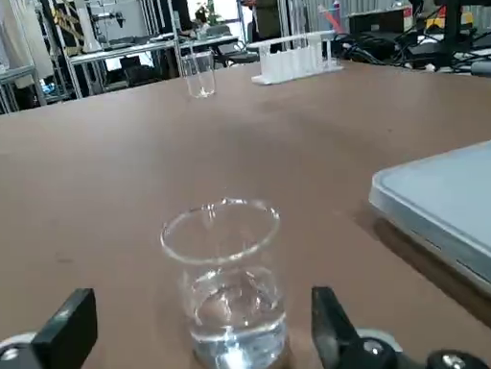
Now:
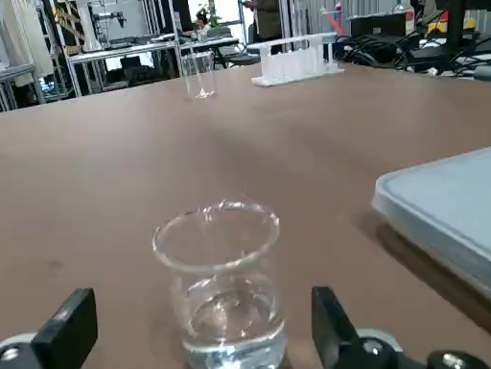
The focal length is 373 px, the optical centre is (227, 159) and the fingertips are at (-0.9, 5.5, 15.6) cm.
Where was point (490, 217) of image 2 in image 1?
[485, 212]
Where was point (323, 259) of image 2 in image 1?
[322, 253]
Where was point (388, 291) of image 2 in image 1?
[386, 284]
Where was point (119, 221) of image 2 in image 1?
[124, 219]
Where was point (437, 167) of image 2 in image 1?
[434, 163]
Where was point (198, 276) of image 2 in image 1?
[203, 269]
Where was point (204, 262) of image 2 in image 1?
[209, 255]
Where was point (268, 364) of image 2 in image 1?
[270, 351]
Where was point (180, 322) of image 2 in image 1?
[187, 313]
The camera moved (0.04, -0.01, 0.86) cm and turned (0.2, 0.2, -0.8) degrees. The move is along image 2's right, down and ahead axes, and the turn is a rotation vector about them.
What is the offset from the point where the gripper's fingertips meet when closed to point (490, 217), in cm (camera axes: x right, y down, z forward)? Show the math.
Same point in image 1: (485, 212)
Lens distortion: small, but the shift is too small to rely on once the turn is undone
Estimated depth ≈ 20.5 cm
Right of the camera ≈ 14.6 cm
Down from the camera ≈ 3.3 cm
From the fingertips = (right, down, depth) - fingertips = (14.6, 3.3, 20.5) - (-0.9, 5.5, 15.6) = (15.5, -2.2, 4.9) cm
Between the fingers? no
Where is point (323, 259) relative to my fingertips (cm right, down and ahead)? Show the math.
Same point in image 1: (322, 253)
Lens distortion: small
Corrected for the turn = (322, 253) rotated by (-0.2, -0.2, 0.8) degrees = (319, 256)
Shift in x = 319 - 323 = -4 px, too small to triangulate
Estimated depth ≈ 25.0 cm
Right of the camera = (x - centre x) × depth / focal length = (323 - 227) × 25.0 / 373 = 6.4 cm
Down from the camera = (y - centre y) × depth / focal length = (259 - 159) × 25.0 / 373 = 6.7 cm
From the fingertips = (right, down, depth) - fingertips = (6.4, 6.7, 25.0) - (-0.9, 5.5, 15.6) = (7.3, 1.2, 9.4) cm
Between the fingers? no
